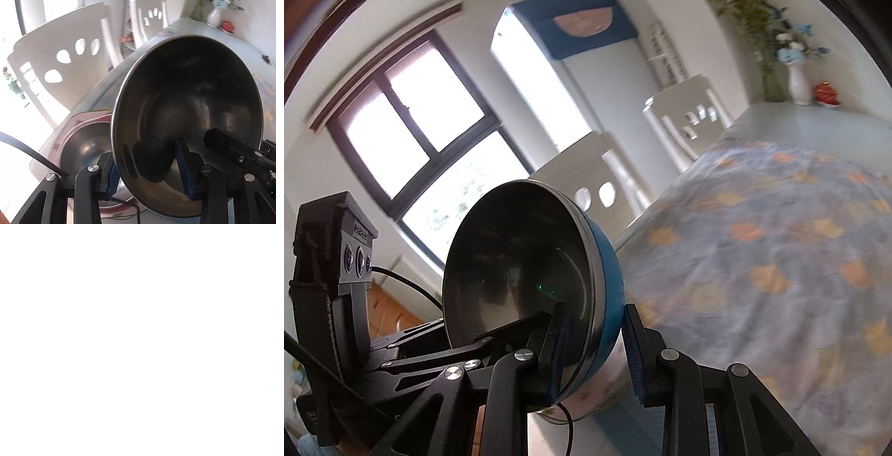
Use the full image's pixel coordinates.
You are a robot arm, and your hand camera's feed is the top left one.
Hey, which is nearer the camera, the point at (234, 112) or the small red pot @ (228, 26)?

point at (234, 112)

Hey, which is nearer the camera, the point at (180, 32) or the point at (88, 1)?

point at (180, 32)

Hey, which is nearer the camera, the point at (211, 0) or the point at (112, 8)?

point at (211, 0)

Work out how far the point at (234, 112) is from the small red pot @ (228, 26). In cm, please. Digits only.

97.8

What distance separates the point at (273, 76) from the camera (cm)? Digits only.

56.5

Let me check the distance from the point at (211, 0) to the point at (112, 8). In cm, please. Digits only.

75.2

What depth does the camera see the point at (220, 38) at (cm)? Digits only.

68.6

